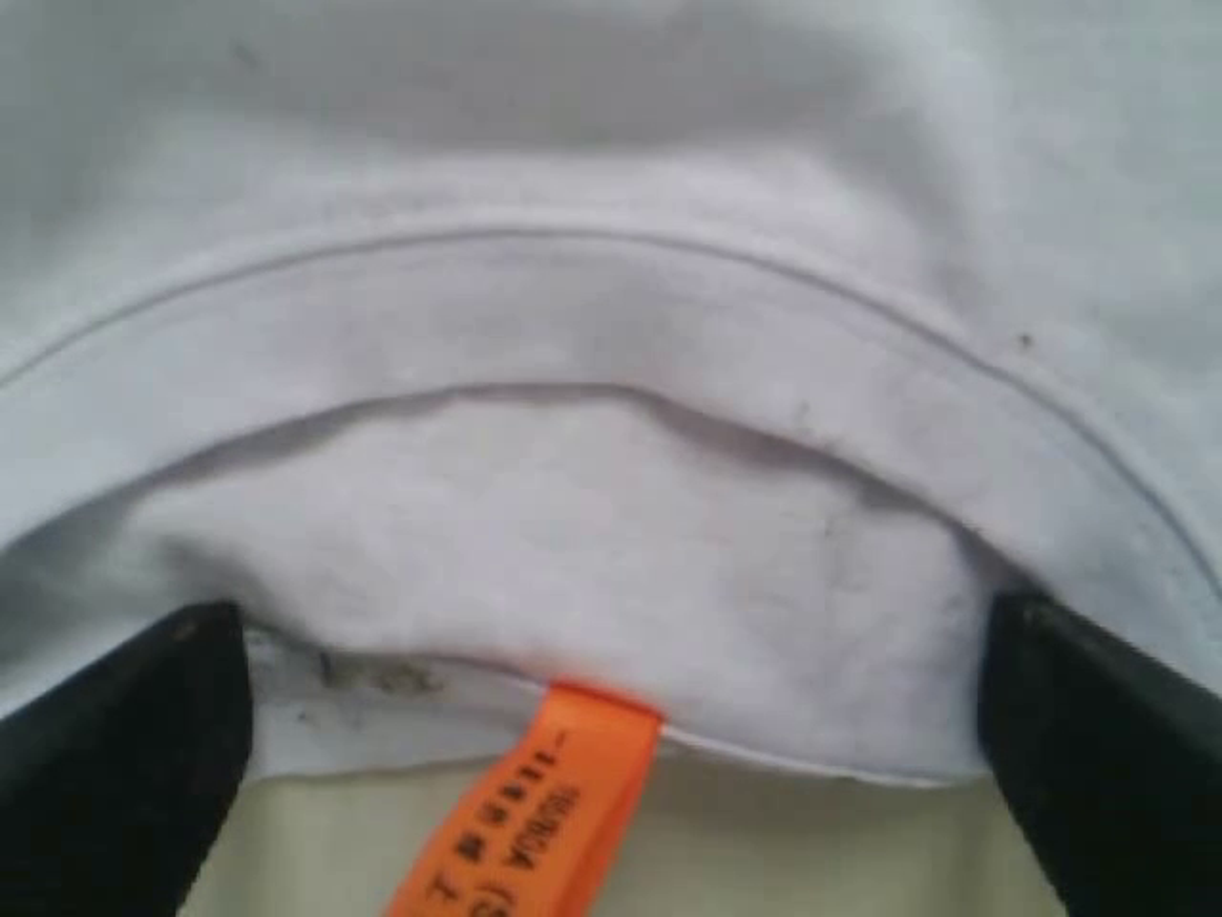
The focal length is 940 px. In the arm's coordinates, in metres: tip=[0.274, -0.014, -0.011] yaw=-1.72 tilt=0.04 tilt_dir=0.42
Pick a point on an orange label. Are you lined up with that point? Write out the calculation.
Orange label: pixel (545, 812)
Going straight down, the gripper lands at: (620, 666)
Gap right in the image ≈ -0.007 m
Gap up in the image ≈ 0.001 m
Image right, in the arm's axes = (cos(yaw), sin(yaw)) = (cos(-1.72), sin(-1.72)) = (-0.149, -0.989)
Image up, in the arm's axes = (-sin(yaw), cos(yaw)) = (0.989, -0.149)
Move = gap right * image right + gap up * image up = -0.007 * (-0.149, -0.989) + 0.001 * (0.989, -0.149) = (0.002, 0.007) m
Target = tip + move = (0.274, -0.014) + (0.002, 0.007) = (0.276, -0.007) m
Distance to move = sqrt(0.002^2 + 0.007^2) = 0.007 m
Lined up (within 0.02 m)? 0.007 < 0.02, so yes
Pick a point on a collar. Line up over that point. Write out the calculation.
Collar: pixel (575, 316)
Going straight down, the gripper lands at: (620, 666)
Gap right in the image ≈ -0.006 m
Gap up in the image ≈ 0.045 m
Image right, in the arm's axes = (cos(yaw), sin(yaw)) = (cos(-1.72), sin(-1.72)) = (-0.149, -0.989)
Image up, in the arm's axes = (-sin(yaw), cos(yaw)) = (0.989, -0.149)
Move = gap right * image right + gap up * image up = -0.006 * (-0.149, -0.989) + 0.045 * (0.989, -0.149) = (0.045, -0.001) m
Target = tip + move = (0.274, -0.014) + (0.045, -0.001) = (0.319, -0.015) m
Distance to move = sqrt(0.045^2 + (-0.001)^2) = 0.045 m
Lined up before the move (within 0.02 m)? 0.045 >= 0.02, so no
